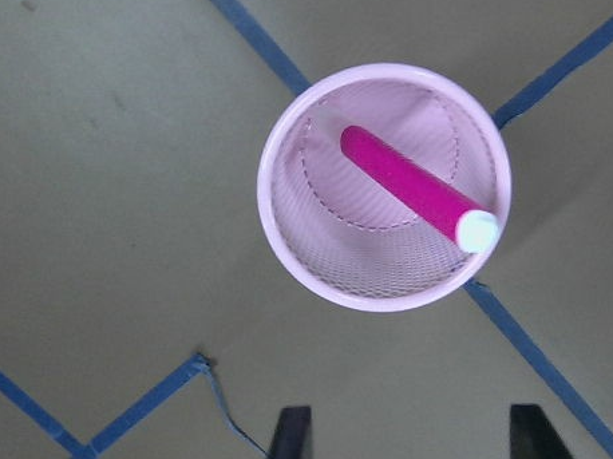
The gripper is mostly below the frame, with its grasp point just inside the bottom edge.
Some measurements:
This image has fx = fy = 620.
Please report the distance between the fingertips and the cup at (x=336, y=276). -> About 0.095 meters.
